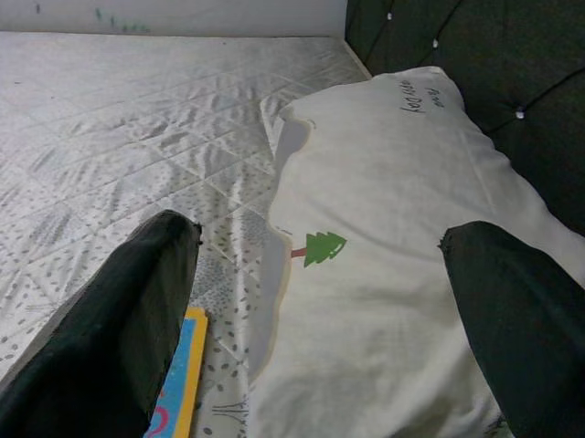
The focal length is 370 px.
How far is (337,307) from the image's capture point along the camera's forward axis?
0.322 metres

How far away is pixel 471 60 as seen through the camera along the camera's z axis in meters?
0.601

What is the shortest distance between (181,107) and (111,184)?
315 mm

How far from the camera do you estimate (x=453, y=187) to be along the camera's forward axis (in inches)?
14.84

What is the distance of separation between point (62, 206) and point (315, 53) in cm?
89.9

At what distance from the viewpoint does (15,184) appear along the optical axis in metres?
0.619

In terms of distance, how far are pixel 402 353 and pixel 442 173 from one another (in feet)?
0.638

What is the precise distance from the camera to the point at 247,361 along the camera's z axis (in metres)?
0.408

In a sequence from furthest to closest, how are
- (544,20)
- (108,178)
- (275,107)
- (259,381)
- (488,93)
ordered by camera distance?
(275,107), (108,178), (488,93), (544,20), (259,381)

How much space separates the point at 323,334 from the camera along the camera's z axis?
31.9 centimetres

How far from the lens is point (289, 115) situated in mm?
609

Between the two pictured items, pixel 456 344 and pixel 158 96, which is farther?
pixel 158 96

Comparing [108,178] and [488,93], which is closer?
[488,93]

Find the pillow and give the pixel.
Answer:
[394, 274]

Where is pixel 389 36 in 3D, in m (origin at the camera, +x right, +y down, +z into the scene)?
(0.231, -0.435, 0.905)

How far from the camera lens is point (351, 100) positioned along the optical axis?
0.548 meters

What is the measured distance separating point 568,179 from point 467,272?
0.442 metres

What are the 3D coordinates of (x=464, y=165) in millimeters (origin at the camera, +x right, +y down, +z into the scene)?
(184, -55, 405)
